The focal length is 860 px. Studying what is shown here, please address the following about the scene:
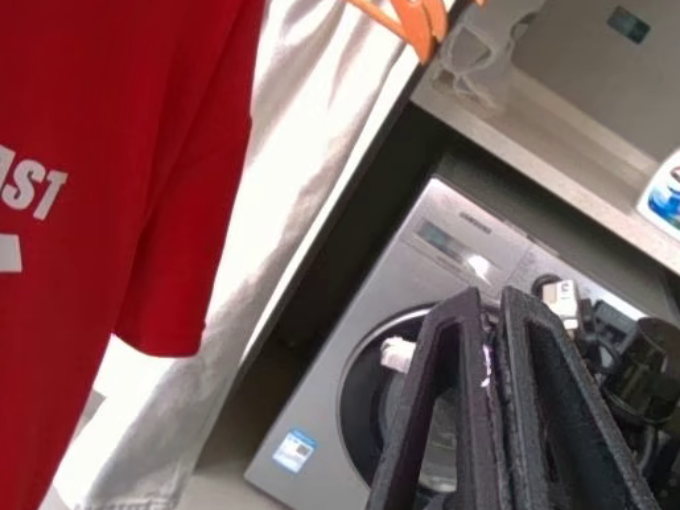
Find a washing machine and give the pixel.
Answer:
[413,304]

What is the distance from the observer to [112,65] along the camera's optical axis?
44.0cm

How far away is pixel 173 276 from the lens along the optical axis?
53.5 centimetres

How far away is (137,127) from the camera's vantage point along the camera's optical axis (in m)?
0.46

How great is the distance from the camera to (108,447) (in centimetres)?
109.8

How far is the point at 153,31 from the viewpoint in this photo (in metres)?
0.45

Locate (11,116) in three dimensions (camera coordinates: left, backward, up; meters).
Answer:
(0.149, -0.417, 0.062)

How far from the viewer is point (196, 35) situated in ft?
1.53

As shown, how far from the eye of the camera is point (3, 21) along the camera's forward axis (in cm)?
39.2

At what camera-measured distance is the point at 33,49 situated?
1.338ft
